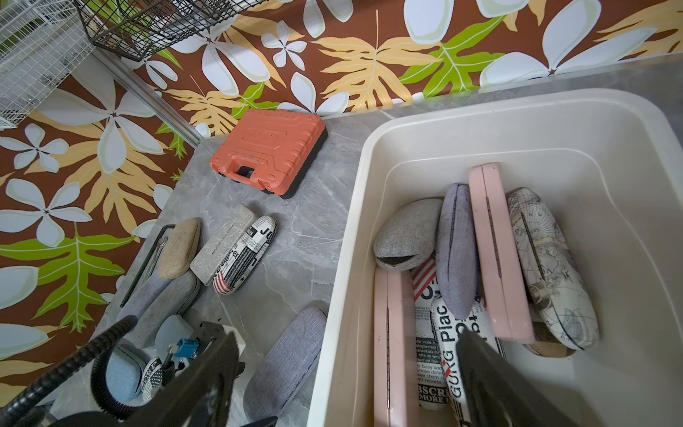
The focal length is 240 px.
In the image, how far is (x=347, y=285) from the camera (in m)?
0.201

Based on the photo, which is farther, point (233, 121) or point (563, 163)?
point (233, 121)

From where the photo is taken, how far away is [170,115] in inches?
29.73

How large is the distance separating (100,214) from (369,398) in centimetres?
77.9

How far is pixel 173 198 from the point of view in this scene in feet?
2.308

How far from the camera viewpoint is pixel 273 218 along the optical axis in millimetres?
485

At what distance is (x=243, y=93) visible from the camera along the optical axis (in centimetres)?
64.2

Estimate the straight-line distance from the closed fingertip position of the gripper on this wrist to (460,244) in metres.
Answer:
0.173

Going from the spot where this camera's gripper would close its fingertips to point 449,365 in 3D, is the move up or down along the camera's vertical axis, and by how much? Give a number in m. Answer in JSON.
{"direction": "down", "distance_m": 0.089}

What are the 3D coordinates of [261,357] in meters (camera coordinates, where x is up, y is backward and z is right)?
(-0.219, -0.389, -0.128)

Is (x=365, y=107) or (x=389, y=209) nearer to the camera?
(x=389, y=209)

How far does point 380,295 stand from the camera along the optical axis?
0.241 m

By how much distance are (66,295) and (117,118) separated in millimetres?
433

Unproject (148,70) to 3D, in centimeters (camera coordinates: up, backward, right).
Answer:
(35.9, -64.4, -51.8)

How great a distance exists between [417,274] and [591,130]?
0.205 m

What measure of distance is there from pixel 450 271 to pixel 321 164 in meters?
0.387

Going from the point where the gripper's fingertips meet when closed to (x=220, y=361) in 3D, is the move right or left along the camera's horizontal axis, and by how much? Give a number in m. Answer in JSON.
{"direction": "left", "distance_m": 0.044}

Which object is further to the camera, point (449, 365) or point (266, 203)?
point (266, 203)

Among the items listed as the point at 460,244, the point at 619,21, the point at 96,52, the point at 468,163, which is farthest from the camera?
the point at 96,52

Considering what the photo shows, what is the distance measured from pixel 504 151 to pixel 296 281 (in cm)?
35.2

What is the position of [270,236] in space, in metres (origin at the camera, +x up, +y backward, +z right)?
(-0.043, -0.467, -0.136)

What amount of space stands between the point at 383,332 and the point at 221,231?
0.412 m

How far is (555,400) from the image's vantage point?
9.51 inches

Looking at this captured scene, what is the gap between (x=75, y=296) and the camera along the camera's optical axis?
0.579m

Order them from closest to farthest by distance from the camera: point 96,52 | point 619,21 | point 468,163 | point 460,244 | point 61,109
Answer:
point 460,244, point 468,163, point 619,21, point 61,109, point 96,52

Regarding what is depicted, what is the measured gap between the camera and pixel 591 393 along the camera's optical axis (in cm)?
22.0

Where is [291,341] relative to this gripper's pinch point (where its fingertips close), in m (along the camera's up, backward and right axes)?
(-0.128, -0.263, -0.073)
